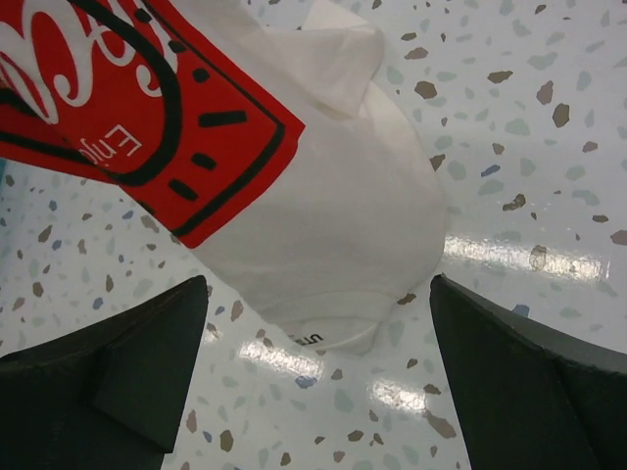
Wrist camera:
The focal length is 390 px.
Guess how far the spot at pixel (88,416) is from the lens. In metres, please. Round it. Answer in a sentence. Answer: From the viewpoint of this photo, the spot at pixel (88,416) is 0.07 meters away.
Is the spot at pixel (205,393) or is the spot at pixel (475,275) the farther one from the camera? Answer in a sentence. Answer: Seen from the camera, of the spot at pixel (205,393) and the spot at pixel (475,275) the further one is the spot at pixel (205,393).
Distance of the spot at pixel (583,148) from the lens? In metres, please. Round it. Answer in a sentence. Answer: The spot at pixel (583,148) lies at roughly 0.30 meters from the camera.
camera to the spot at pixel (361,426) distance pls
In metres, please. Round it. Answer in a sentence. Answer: In camera coordinates, the spot at pixel (361,426) has a depth of 0.32 meters.
